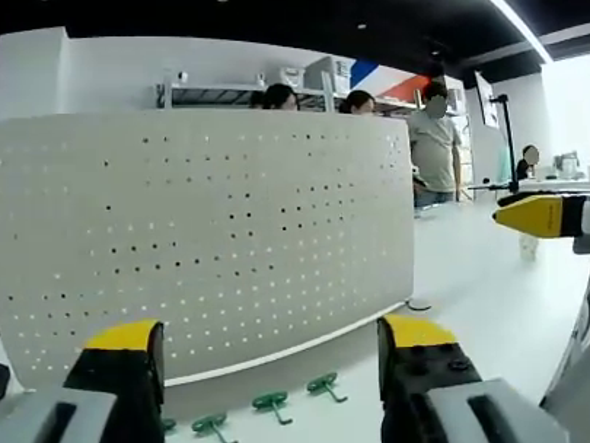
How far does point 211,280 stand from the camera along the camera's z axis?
1.271ft

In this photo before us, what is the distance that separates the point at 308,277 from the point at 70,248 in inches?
13.06

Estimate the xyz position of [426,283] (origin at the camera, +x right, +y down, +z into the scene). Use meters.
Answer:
(0.315, 0.155, 0.687)

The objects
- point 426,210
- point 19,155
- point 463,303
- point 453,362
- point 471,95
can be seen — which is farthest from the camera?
point 471,95

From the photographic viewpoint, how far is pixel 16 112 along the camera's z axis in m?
1.638

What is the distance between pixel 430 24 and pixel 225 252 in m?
4.135

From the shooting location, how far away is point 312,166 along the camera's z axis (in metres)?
0.450

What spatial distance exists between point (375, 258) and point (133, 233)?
39.6 centimetres

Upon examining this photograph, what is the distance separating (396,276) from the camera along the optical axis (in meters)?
0.579

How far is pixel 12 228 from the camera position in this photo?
0.249 meters

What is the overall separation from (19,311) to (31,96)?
8.434 feet

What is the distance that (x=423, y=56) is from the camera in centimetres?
390.7

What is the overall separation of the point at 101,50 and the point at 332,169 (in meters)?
2.902

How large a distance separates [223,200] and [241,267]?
93 millimetres

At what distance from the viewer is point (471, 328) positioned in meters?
0.446

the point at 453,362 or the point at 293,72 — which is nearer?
the point at 453,362

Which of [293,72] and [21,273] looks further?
[293,72]

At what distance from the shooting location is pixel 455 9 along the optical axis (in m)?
2.756

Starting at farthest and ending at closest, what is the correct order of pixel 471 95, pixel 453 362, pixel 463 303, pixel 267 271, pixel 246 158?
pixel 471 95
pixel 463 303
pixel 267 271
pixel 246 158
pixel 453 362

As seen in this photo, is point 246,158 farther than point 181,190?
Yes

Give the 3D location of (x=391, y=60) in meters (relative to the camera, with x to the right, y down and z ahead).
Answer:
(1.463, -2.289, 3.918)

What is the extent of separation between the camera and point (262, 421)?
30.6 centimetres

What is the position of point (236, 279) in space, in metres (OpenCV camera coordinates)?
(-0.077, 0.078, 0.405)
